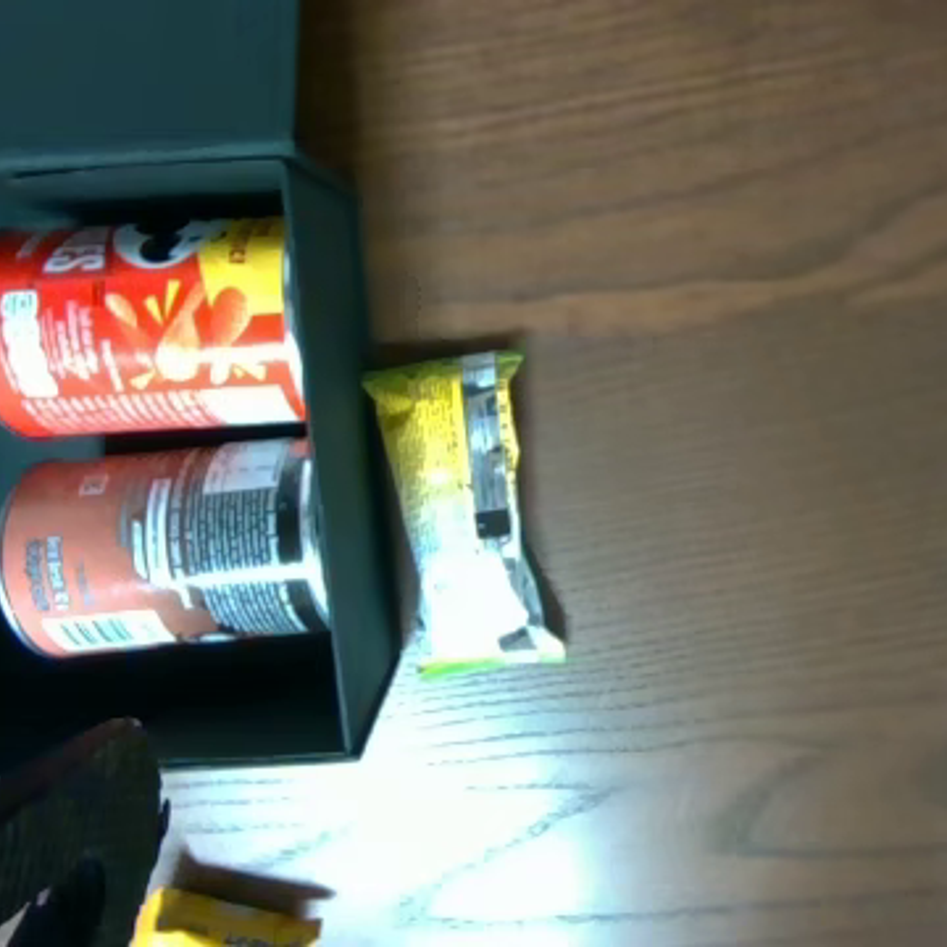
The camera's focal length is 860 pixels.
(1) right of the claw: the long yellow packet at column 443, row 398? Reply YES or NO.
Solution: NO
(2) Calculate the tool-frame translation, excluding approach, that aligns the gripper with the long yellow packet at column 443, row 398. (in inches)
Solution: It's 1.7 inches to the left and 1.3 inches down in the gripper's frame.
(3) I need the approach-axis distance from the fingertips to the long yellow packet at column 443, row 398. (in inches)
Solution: About 8.5 inches, forward only.
